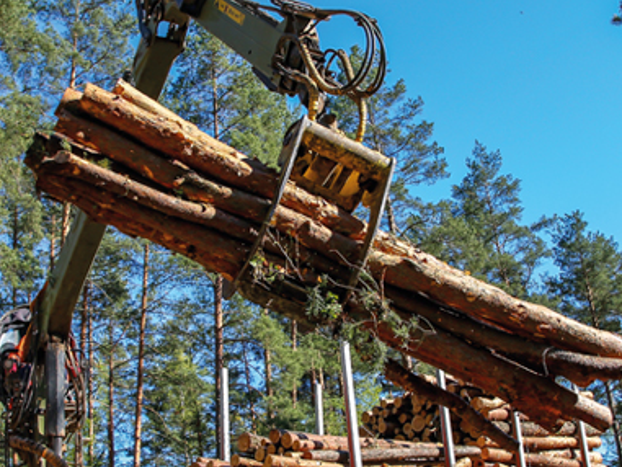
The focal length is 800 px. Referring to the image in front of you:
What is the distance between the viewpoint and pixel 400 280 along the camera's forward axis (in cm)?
615

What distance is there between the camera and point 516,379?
6.63m

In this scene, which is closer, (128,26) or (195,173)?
(195,173)

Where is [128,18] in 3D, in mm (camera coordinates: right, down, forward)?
(-5505, -6430, 24094)

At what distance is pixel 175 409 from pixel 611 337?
23044mm

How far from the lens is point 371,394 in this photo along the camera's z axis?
26757mm

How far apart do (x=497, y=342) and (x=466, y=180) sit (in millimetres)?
31134

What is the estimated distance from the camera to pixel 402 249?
6193 millimetres

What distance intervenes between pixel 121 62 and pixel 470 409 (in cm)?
1869

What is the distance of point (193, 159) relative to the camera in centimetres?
556

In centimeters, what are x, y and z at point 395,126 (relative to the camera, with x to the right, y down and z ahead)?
(304, -386, 2991)

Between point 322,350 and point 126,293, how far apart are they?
6556 millimetres

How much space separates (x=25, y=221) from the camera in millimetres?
20391

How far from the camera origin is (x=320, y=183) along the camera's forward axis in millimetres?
5976

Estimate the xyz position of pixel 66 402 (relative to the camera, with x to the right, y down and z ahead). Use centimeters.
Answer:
(-260, 179, 824)

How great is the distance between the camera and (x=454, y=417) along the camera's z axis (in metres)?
11.3

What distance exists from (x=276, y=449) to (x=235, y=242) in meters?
5.09

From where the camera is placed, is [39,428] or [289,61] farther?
[39,428]

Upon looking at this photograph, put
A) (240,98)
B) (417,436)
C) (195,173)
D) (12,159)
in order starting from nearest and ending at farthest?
(195,173) < (417,436) < (12,159) < (240,98)

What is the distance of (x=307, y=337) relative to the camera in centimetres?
2596

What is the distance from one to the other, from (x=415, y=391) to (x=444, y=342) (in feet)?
2.91

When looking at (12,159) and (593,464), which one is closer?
(593,464)

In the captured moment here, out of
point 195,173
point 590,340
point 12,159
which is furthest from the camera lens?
point 12,159
